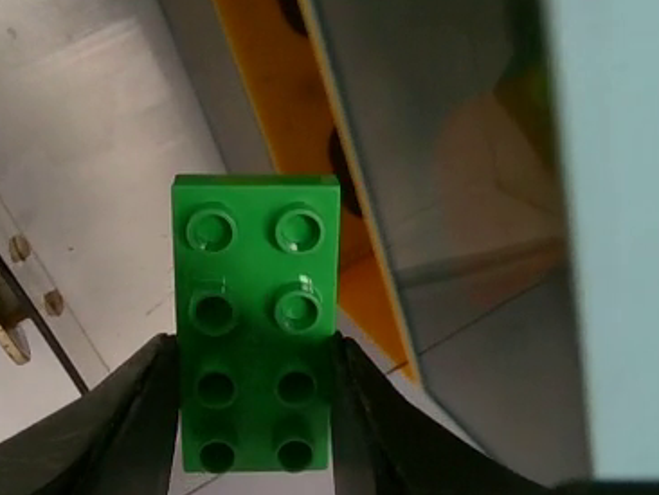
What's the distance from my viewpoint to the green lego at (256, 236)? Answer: 133 millimetres
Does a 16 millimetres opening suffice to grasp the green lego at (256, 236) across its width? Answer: no
